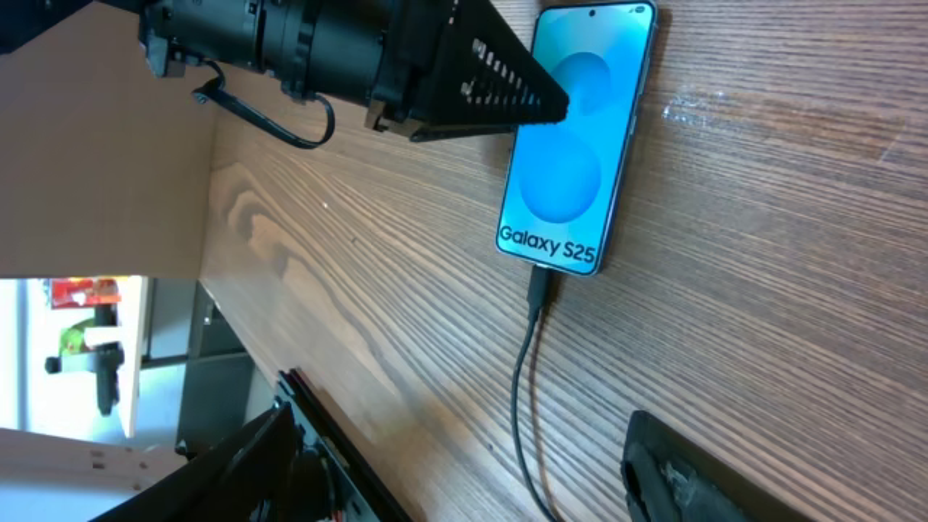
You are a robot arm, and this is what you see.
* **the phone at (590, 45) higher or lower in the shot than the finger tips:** higher
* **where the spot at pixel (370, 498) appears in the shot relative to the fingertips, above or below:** below
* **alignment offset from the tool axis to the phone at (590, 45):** 7.0 centimetres right, 7.2 centimetres up
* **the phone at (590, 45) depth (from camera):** 25.4 centimetres
